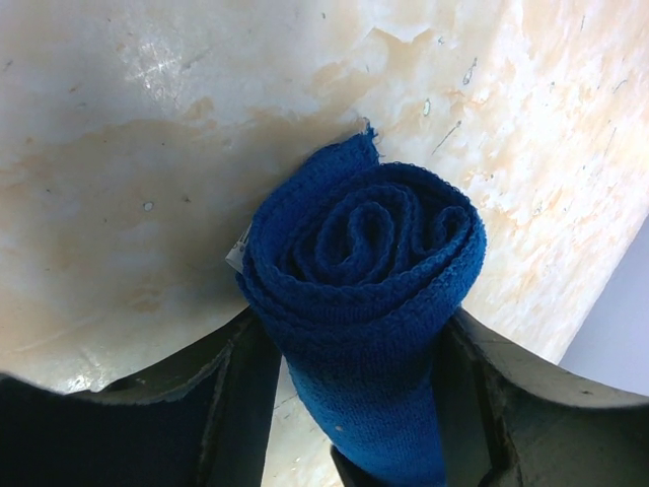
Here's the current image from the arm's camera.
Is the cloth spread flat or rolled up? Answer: Rolled up
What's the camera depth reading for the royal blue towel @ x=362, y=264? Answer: 119 mm
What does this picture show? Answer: A blue cloth is held between two dark gripper fingers above a pale, tan-mottled surface.
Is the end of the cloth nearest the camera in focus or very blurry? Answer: In focus
